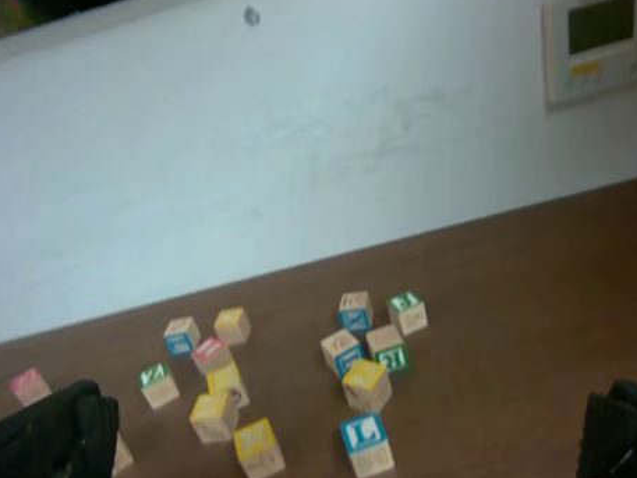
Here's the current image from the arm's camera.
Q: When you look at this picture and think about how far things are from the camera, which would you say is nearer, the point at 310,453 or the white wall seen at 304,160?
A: The point at 310,453
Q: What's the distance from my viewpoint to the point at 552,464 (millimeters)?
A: Roughly 313 mm
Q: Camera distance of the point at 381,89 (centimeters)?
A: Roughly 59.8 cm
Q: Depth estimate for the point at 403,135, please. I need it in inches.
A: Roughly 24.6 in
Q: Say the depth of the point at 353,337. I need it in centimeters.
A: Roughly 45.4 cm
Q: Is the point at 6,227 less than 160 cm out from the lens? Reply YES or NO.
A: YES
